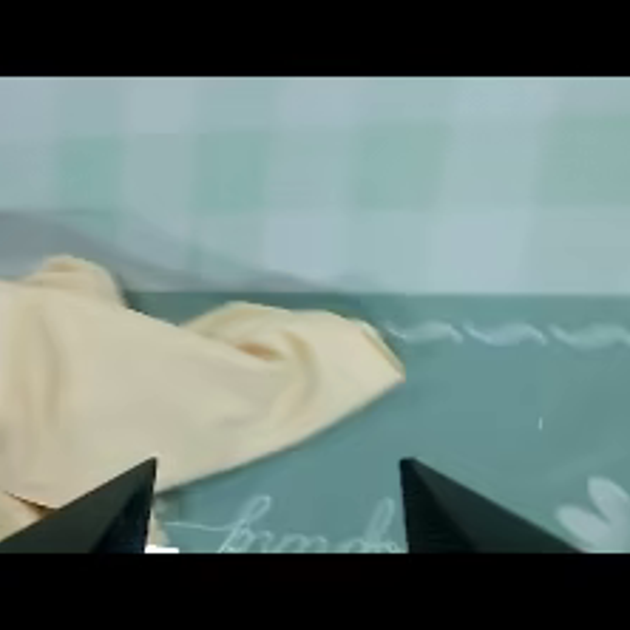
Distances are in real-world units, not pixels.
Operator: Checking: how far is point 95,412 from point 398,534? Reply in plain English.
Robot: It's about 18.5 centimeters.
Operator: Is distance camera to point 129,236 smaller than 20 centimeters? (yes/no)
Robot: No.
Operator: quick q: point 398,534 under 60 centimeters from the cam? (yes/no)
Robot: Yes.
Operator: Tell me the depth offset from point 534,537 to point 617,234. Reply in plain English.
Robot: I'd say 14.9 centimeters.
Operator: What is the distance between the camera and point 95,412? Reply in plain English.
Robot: About 36.9 centimeters from the camera.
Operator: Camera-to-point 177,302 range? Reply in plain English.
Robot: About 35.2 centimeters.
